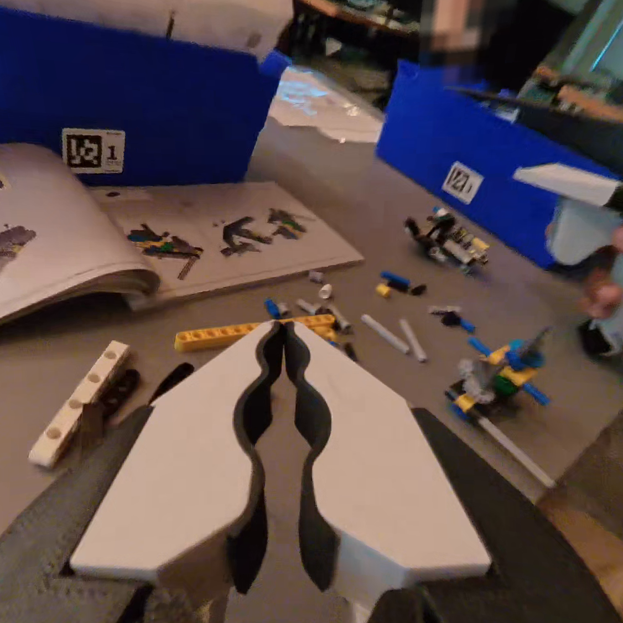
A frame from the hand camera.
<question>The surface at 25,151 — depth?</question>
<answer>26.6cm.</answer>
<question>Which is nearer in depth, the open instruction booklet seen at 1,246 or the blue-and-yellow sub-assembly seen at 498,375?</question>
<answer>The open instruction booklet.</answer>
<question>Depth estimate for the surface at 311,155, please.</question>
<answer>53.6cm.</answer>
<question>Compute the depth of the surface at 78,31 in camera coordinates.</question>
<answer>25.3cm.</answer>
<question>Where along the depth axis is the black sub-assembly seen at 447,237, counting from the camera?</question>
<answer>43.1cm.</answer>
<question>Distance of the black sub-assembly seen at 447,237 relative to the open instruction booklet seen at 1,246?</question>
<answer>35.2cm.</answer>
